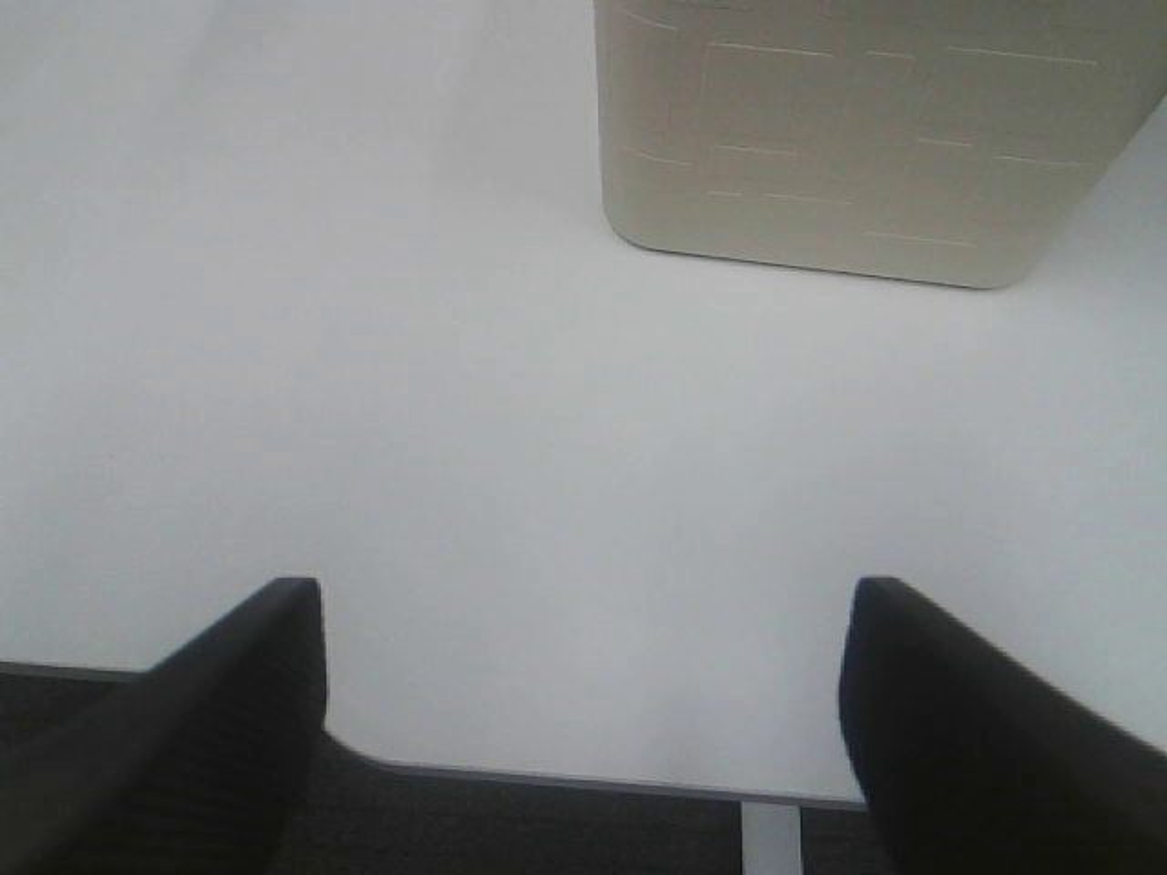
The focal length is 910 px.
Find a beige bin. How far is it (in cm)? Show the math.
Pixel: (857, 128)
Edges: (600, 144), (1125, 144)
Apparent span = 1125 - 600 = 525 px
Real span ≈ 20.6 cm
Depth = focal length * real span / apparent span = 910 * 20.6 / 525 = 35.7 cm
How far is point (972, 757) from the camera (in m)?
0.088
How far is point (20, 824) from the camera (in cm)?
6.5
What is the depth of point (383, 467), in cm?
38.8
